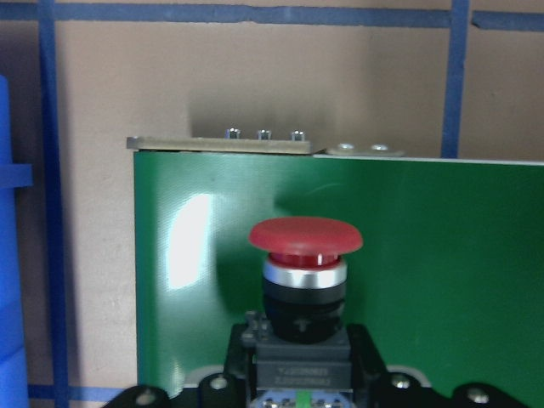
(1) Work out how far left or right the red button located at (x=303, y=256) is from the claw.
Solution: left by 0.2cm
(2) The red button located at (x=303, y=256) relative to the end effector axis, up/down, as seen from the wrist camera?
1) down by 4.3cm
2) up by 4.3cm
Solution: 2
